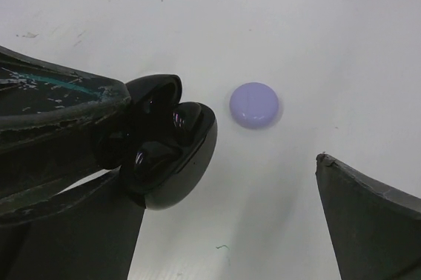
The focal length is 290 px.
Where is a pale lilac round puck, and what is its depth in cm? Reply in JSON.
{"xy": [254, 104], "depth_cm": 28.1}
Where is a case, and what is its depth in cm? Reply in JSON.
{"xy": [174, 170], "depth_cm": 10.6}
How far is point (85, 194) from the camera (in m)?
0.090
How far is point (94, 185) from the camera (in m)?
0.100
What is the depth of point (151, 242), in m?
0.241
